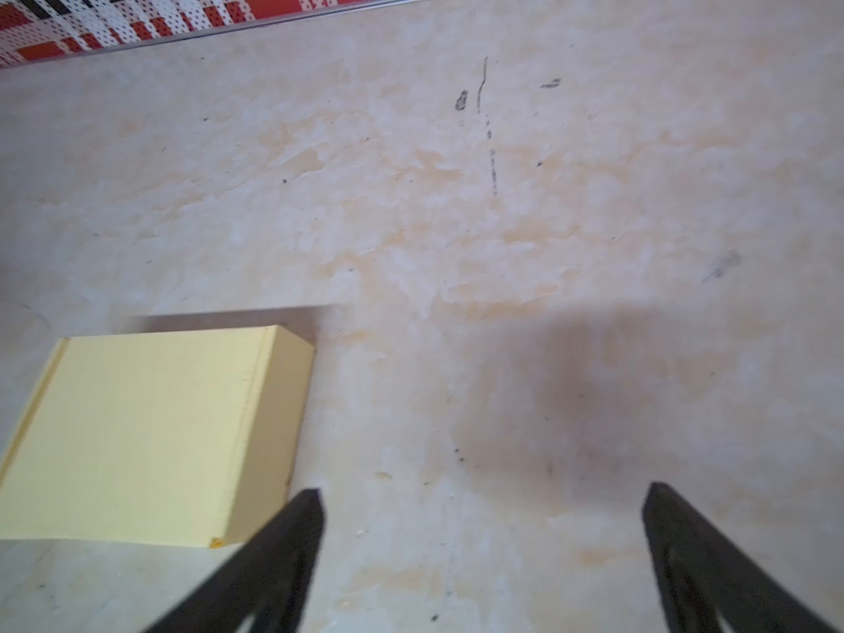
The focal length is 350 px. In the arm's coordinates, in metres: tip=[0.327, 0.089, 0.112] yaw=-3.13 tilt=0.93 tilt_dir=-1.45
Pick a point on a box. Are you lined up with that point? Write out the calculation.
Box: pixel (150, 451)
Where the gripper would land if lowered straight down: (505, 506)
Gap right in the picture ≈ -0.183 m
Gap up in the picture ≈ 0.021 m
Picture right, in the arm's axes = (cos(yaw), sin(yaw)) = (cos(-3.13), sin(-3.13)) = (-1.000, -0.012)
Picture up, in the arm's axes = (-sin(yaw), cos(yaw)) = (0.012, -1.000)
Move = gap right × picture right + gap up × picture up = -0.183 × (-1.000, -0.012) + 0.021 × (0.012, -1.000) = (0.183, -0.019) m
Target = tip + move = (0.327, 0.089) + (0.183, -0.019) = (0.510, 0.070) m
Length of the move = √(0.183² + (-0.019)²) = 0.184 m
Lined up (within 0.02 m)? 0.184 ≥ 0.02, so no
